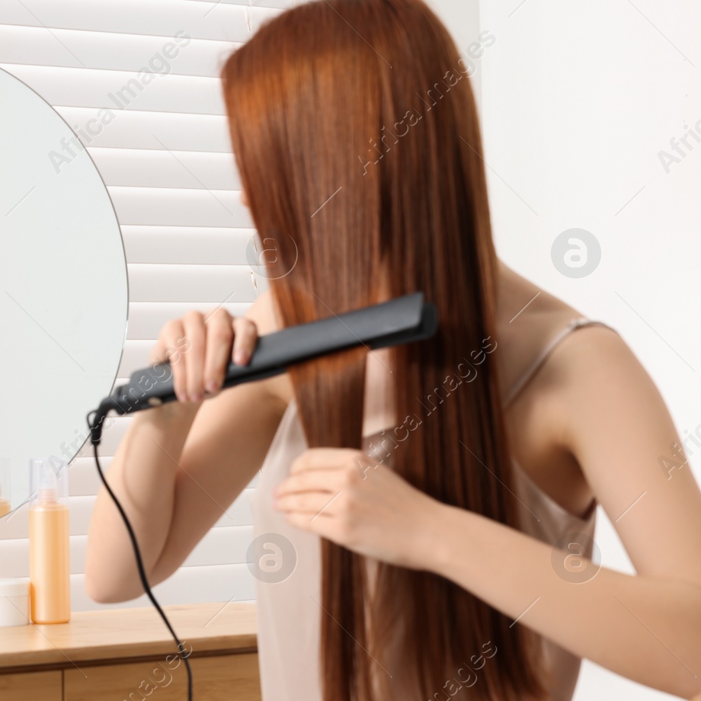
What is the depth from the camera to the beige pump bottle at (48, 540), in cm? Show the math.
Opposite edges: (47, 459), (50, 623)
Physical span parallel to the image plane ≈ 19.3 cm
Span in the image = √((50 − 47)² + (623 − 459)²) = 164 px
Focal length ≈ 3160 px
Distance from the camera = focal length × physical span / span in the image = 3160 × 19.3 / 164 = 371.9 cm
